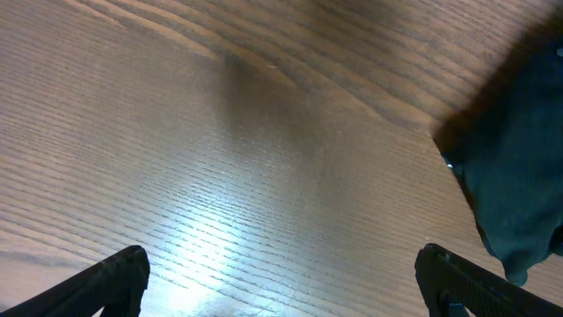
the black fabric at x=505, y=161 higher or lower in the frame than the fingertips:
higher
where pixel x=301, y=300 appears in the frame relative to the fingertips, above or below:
below
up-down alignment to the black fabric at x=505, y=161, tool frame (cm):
2.7 down
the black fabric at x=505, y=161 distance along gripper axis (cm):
12.7
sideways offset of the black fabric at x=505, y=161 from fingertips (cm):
17.3 to the right
